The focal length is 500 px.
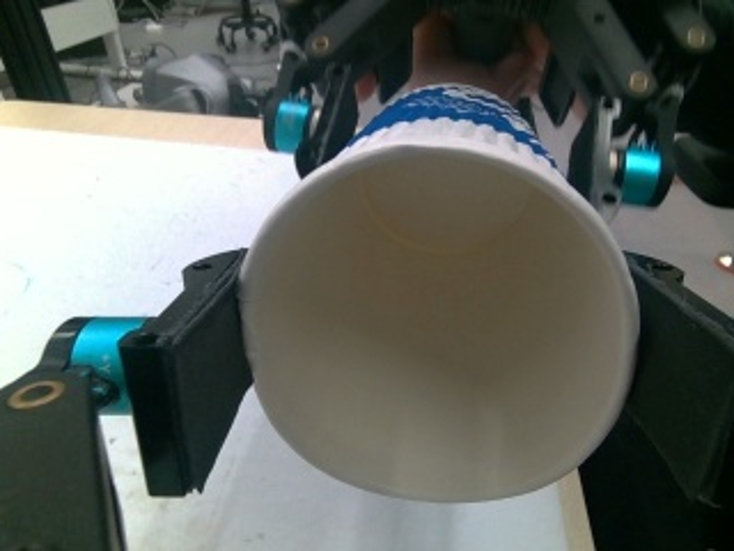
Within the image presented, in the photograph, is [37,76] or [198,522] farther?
[37,76]

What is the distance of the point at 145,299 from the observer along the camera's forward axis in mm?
302

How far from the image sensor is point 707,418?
0.067m

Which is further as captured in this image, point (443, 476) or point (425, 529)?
point (425, 529)

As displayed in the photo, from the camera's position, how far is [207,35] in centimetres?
323.2

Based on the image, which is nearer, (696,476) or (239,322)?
(696,476)

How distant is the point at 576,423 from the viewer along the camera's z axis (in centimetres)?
8.7

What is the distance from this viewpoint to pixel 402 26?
0.157 m

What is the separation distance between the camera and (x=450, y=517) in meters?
0.202

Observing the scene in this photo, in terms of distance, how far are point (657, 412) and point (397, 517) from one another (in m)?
0.150

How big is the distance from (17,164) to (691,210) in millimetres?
1976

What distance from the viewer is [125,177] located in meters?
0.421

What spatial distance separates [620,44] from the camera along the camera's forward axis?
5.36 inches

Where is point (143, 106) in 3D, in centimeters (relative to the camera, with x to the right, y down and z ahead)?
(-84.8, -64.0, 190.5)

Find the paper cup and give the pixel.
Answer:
[434, 334]

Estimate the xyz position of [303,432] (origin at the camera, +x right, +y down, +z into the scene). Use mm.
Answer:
(-12, 29, 94)

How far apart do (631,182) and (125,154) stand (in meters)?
0.444

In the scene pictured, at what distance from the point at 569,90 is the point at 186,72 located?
196.6cm
